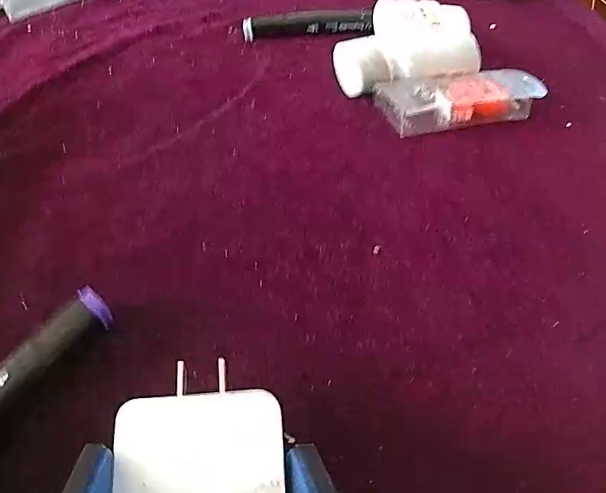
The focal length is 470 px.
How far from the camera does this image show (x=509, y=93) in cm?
22.7

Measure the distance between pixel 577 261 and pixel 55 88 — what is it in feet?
1.041

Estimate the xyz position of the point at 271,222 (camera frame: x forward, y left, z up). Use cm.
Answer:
(18.6, 1.2, 1.0)

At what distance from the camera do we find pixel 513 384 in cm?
14.0

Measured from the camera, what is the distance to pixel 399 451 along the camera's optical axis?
0.416ft

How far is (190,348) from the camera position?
15.0cm

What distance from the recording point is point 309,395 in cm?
13.9

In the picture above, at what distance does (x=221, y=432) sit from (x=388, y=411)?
53 millimetres

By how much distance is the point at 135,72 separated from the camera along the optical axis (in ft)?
0.915

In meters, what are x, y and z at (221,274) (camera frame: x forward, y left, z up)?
(0.170, 0.030, -0.010)

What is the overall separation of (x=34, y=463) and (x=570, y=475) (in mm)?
174

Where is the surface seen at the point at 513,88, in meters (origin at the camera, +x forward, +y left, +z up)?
(0.231, -0.118, 0.090)

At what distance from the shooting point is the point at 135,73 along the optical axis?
0.911 feet

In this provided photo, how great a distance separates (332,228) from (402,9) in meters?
0.164

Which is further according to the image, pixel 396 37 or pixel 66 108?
pixel 66 108

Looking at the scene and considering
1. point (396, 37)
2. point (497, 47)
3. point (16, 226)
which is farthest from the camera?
point (497, 47)

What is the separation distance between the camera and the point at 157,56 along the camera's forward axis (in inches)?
11.45

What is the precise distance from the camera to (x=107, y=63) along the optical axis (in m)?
0.294

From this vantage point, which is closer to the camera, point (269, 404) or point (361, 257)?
point (269, 404)

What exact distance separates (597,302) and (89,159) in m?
0.240

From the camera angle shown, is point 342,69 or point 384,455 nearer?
point 384,455

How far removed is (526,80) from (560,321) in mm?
150

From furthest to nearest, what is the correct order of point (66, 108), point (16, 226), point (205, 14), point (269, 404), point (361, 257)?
point (205, 14) → point (66, 108) → point (16, 226) → point (361, 257) → point (269, 404)
